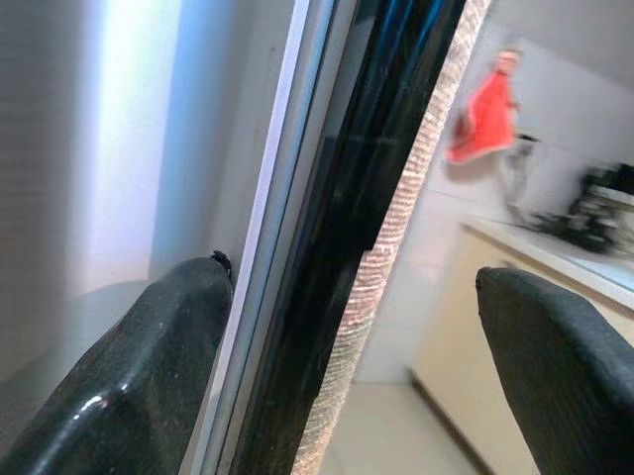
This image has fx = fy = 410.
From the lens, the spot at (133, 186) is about 11 centimeters away.
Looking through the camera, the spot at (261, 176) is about 9 centimeters away.
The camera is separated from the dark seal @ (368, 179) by 9 centimeters.
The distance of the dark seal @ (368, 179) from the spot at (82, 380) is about 6 centimeters.
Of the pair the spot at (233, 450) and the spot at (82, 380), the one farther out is the spot at (233, 450).
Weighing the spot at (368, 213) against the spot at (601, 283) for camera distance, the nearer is the spot at (368, 213).
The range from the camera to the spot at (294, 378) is 11 centimeters.
